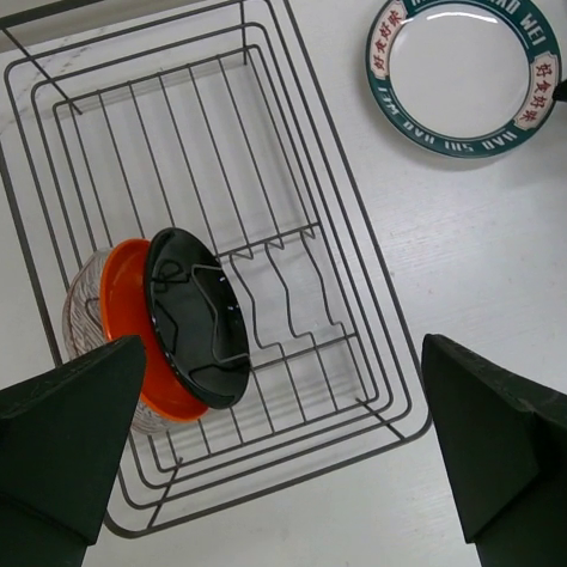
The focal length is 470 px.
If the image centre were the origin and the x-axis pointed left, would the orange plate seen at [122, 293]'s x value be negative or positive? positive
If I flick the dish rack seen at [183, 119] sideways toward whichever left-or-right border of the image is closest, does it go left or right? left
